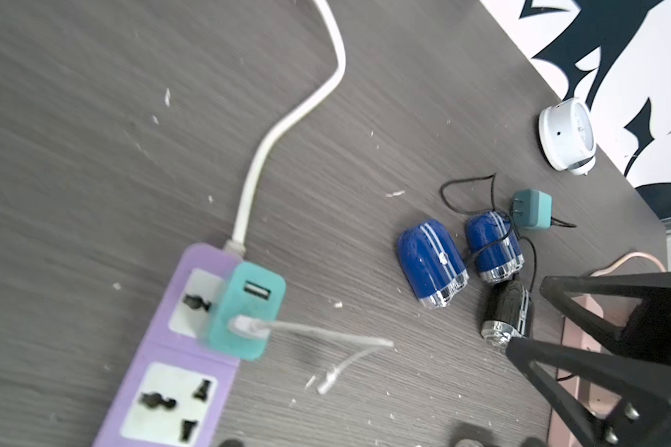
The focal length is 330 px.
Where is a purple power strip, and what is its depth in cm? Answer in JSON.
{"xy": [154, 439], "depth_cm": 16.1}
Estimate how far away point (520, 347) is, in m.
0.190
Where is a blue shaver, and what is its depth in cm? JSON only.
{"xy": [434, 268], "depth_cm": 28.7}
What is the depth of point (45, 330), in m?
0.169
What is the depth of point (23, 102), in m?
0.178
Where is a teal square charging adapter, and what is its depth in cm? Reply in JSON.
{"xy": [530, 200], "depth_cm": 40.1}
